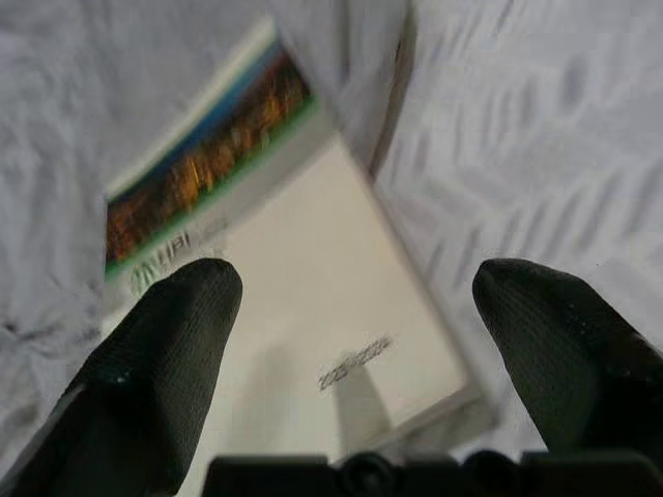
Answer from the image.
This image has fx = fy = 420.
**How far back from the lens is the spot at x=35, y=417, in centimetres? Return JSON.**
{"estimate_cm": 24.6}

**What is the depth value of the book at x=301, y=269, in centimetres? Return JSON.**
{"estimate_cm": 19.3}

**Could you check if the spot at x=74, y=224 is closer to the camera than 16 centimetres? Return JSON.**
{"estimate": false}

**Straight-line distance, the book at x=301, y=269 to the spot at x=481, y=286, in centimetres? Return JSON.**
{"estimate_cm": 10.3}

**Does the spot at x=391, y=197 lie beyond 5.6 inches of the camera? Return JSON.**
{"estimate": true}

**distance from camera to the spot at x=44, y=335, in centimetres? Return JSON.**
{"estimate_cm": 28.3}

